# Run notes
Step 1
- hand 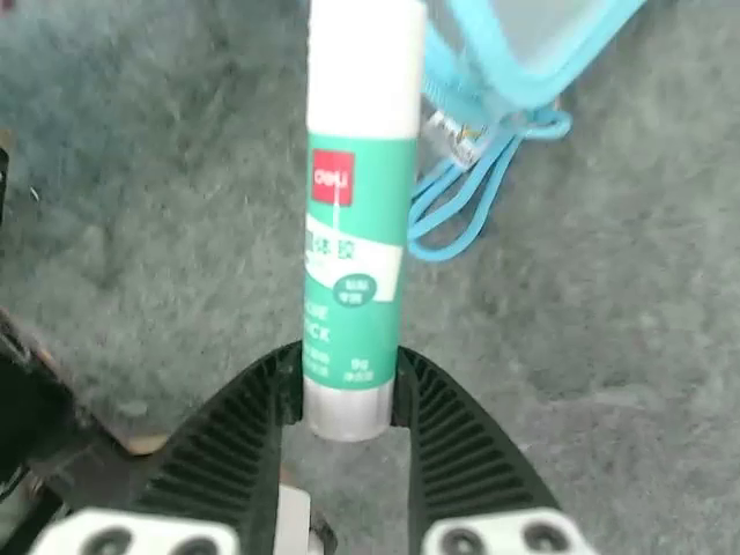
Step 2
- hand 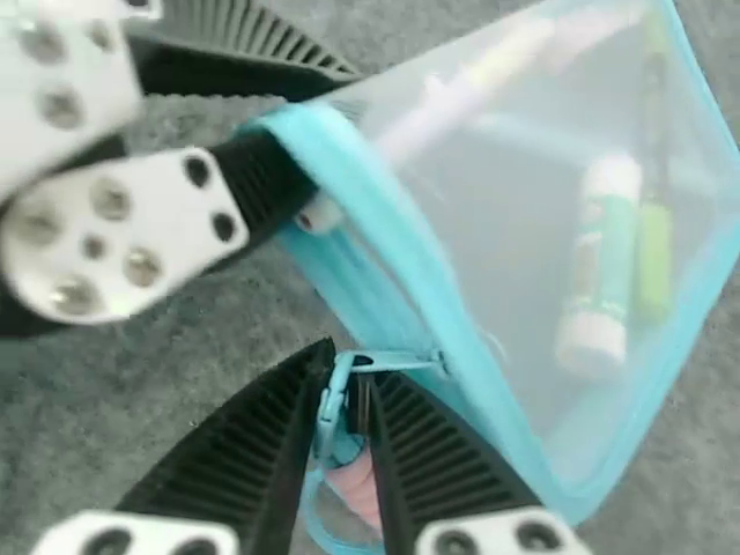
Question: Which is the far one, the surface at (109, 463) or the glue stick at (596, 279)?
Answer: the glue stick at (596, 279)

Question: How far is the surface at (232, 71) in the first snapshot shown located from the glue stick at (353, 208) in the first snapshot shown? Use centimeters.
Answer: 15.6 cm

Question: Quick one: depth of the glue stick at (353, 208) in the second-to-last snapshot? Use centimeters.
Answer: 10.2 cm

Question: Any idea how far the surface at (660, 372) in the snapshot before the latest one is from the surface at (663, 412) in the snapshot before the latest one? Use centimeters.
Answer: 2.2 cm

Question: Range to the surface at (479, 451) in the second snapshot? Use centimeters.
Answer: 9.5 cm

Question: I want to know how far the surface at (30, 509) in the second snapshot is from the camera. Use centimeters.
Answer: 19.0 cm

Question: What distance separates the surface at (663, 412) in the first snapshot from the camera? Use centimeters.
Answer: 27.6 cm

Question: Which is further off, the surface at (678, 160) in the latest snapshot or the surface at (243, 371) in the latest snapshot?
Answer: the surface at (678, 160) in the latest snapshot

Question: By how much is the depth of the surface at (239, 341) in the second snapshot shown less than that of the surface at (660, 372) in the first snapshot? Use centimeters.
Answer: 6.5 cm

